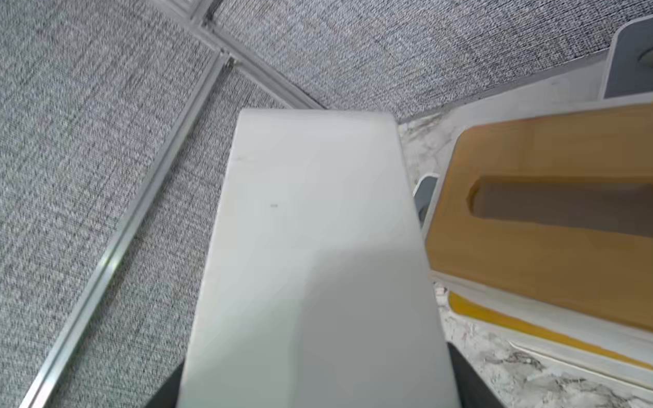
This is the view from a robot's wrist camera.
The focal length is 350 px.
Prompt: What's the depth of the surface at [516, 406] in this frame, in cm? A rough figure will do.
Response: 9 centimetres

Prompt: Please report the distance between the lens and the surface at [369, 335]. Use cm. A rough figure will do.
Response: 9 centimetres

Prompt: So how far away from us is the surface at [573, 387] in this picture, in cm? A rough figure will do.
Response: 37 centimetres

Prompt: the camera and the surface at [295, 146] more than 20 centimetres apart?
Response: No

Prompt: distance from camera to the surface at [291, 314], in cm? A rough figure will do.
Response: 9 centimetres

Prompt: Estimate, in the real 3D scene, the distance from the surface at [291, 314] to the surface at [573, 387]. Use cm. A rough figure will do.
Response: 42 centimetres

